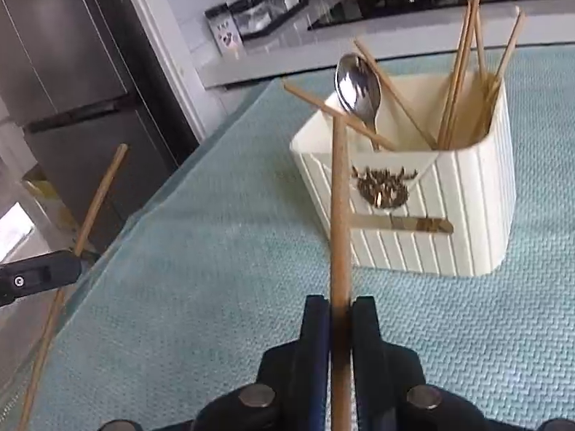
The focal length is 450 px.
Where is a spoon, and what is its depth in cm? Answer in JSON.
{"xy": [358, 87], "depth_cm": 40.9}
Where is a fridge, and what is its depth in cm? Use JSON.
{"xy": [71, 74], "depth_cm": 104.5}
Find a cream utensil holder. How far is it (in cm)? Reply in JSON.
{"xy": [426, 212], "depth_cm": 32.5}
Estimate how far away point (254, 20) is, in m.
0.97
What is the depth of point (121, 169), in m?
1.21
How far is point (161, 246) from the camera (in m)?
0.53
